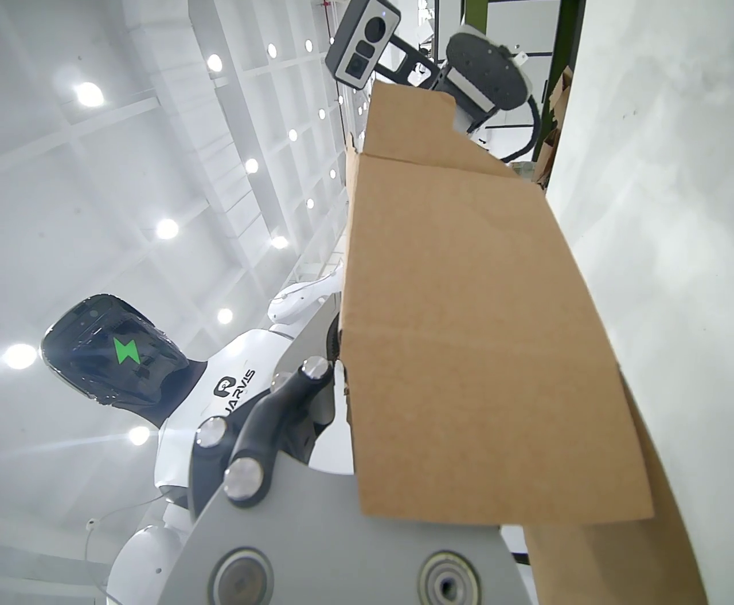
Work out which of pixel (111, 412) and pixel (403, 259) is closer to the camera.
A. pixel (111, 412)
B. pixel (403, 259)
B

Depth to pixel (438, 344), please.
A. 7 cm
B. 4 cm
A

Tell me the distance from the camera to pixel (131, 181).
A. 526 cm
B. 295 cm
C. 940 cm
B

Give an estimate of the distance between pixel (73, 267) and pixel (131, 181).
A. 40 cm
B. 112 cm
C. 67 cm
D. 24 cm
B

Depth to pixel (98, 435), please.
A. 267 cm
B. 142 cm
A

If I'm looking through this camera, how far away is pixel (527, 240)?
A. 9 cm
B. 14 cm
A

